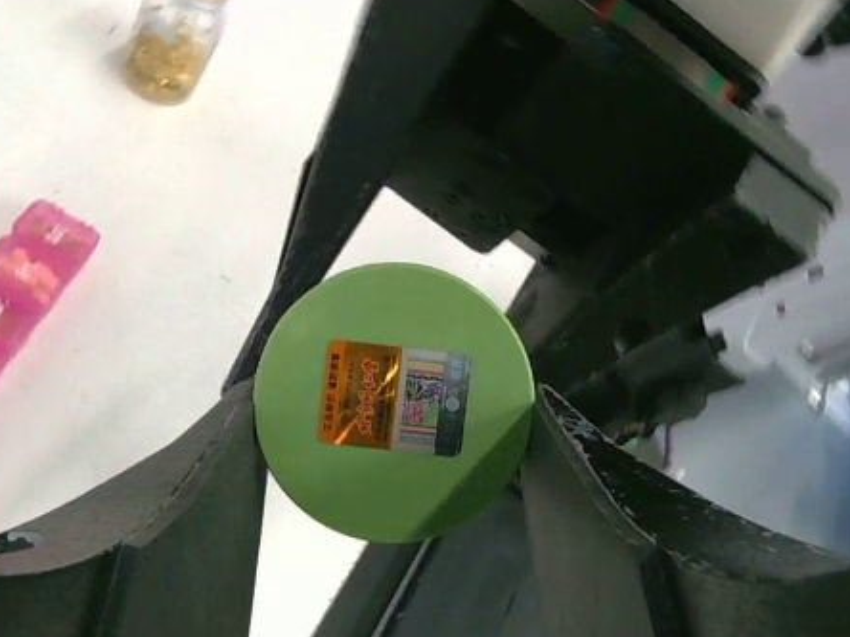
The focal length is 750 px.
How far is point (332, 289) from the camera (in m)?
0.130
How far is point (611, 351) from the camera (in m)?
0.172
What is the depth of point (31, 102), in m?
0.452
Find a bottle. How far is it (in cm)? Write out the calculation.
Pixel: (178, 27)
Endpoints: (140, 7), (215, 45)
Apparent size = √((215 - 140)² + (45 - 7)²) = 84 px
True size ≈ 4.9 cm
Distance from the camera = focal length × true size / apparent size = 750 × 4.9 / 84 = 43.8 cm
